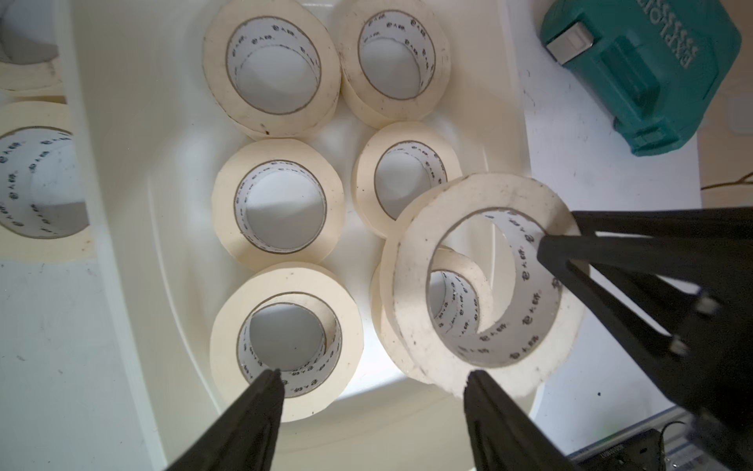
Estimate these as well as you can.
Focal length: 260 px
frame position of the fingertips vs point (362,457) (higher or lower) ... Higher
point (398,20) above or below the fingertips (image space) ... Above
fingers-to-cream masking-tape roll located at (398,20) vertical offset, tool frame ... Up 14.8 cm
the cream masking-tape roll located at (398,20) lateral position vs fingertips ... Right 2.4 cm
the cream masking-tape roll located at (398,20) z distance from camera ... 26.5 cm
